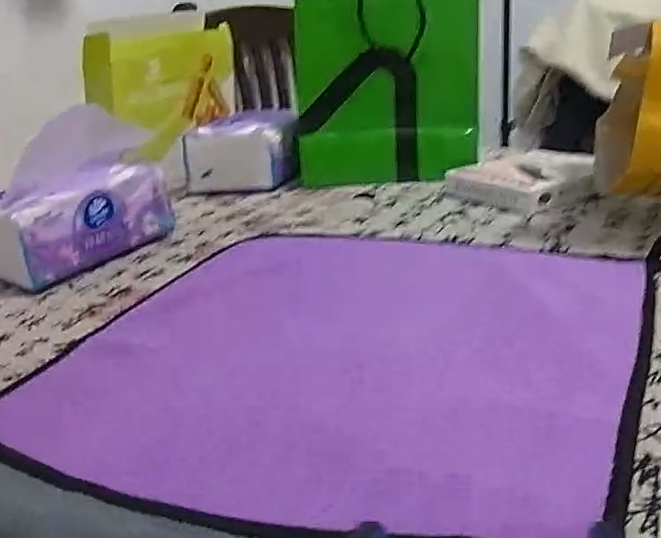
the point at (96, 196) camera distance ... 487 millimetres
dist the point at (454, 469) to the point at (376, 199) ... 397 millimetres
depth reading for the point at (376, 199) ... 599 millimetres
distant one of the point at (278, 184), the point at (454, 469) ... The point at (278, 184)
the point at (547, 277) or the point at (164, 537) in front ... The point at (164, 537)
